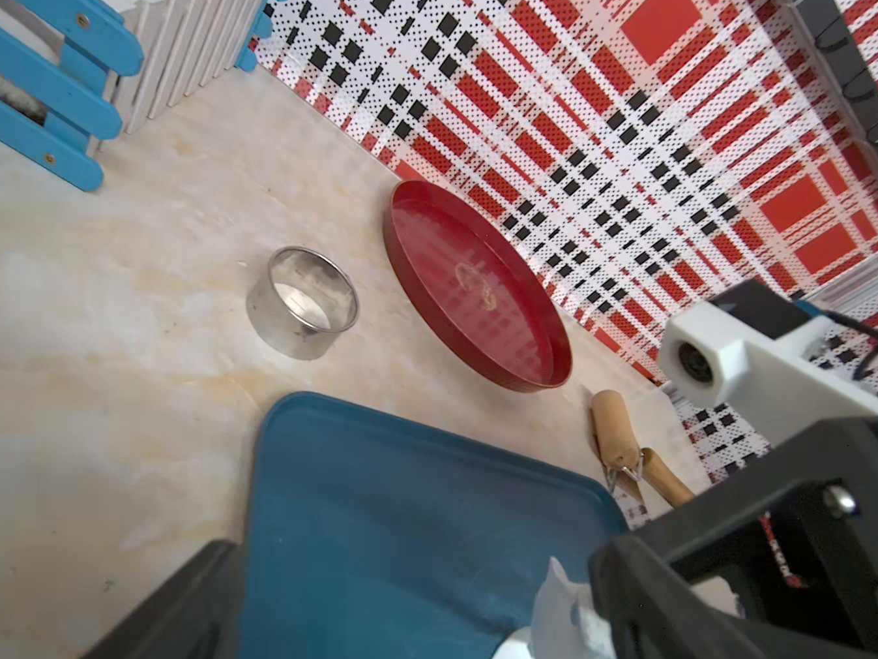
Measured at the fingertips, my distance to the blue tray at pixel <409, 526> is 19 cm.
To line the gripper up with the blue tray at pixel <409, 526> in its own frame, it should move 1 cm to the left and 14 cm down.
